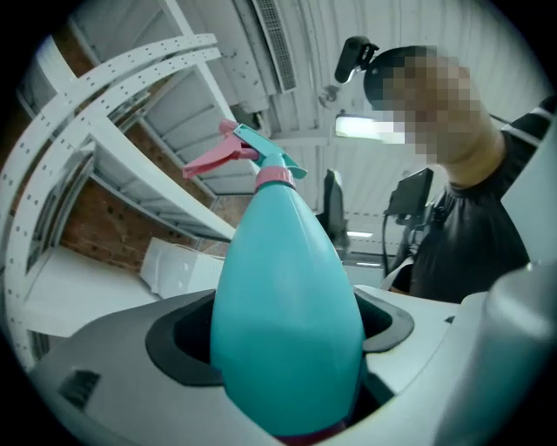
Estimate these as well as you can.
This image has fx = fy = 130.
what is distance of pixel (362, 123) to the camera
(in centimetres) Close to 87.3 cm.
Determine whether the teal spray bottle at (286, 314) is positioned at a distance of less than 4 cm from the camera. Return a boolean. false
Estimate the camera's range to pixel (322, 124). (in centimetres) 132.7 cm or so.
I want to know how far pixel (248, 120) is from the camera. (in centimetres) Pixel (248, 120) sits about 117.0 cm away.
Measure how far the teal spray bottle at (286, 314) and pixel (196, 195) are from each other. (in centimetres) Around 132.6 cm.
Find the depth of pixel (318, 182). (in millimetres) Pixel (318, 182) sits about 2255 mm away.
